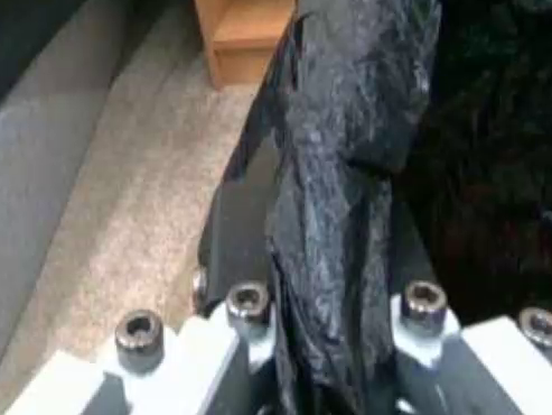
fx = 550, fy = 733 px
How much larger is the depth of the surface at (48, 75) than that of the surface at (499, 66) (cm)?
54.1 cm

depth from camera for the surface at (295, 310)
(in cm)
9.6 cm

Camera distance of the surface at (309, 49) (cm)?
11.3 cm

